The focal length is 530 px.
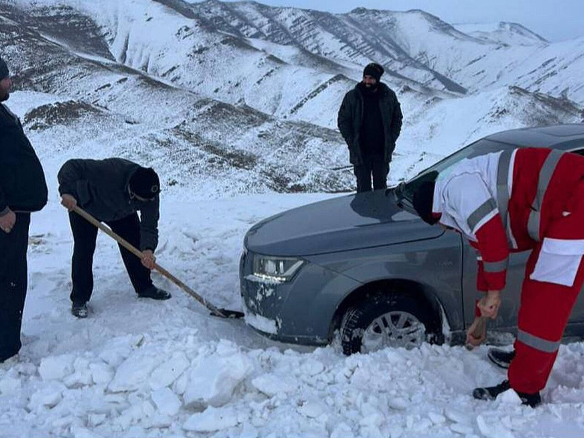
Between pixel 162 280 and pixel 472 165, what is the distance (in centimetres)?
336

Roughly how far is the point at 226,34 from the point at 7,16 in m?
17.3

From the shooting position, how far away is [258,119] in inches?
960

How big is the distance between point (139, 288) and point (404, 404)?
2.72 metres

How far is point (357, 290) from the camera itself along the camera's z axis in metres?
3.38

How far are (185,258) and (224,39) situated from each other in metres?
43.3

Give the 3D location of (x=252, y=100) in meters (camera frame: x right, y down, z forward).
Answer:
(-2.83, -8.49, 38.03)

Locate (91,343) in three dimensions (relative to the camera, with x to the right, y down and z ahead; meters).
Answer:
(-1.45, 0.90, 3.84)

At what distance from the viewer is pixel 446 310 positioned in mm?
3381

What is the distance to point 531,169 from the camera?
8.36 ft

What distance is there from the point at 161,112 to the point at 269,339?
2143cm

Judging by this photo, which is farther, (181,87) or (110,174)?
(181,87)

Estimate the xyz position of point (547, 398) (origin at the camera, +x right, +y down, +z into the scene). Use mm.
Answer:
(1358, 956, 2816)

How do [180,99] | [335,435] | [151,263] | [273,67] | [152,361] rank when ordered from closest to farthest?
[335,435], [152,361], [151,263], [180,99], [273,67]

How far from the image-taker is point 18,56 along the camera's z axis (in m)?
28.7

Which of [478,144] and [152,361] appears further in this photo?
[478,144]

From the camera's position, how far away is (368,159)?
6227mm

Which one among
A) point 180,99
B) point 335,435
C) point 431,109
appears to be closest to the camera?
point 335,435

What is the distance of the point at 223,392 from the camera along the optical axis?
9.35ft

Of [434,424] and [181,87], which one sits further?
[181,87]

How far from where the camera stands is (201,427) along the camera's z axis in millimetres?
2631

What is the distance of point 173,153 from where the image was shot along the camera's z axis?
16.8 meters

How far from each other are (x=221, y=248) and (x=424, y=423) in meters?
3.61
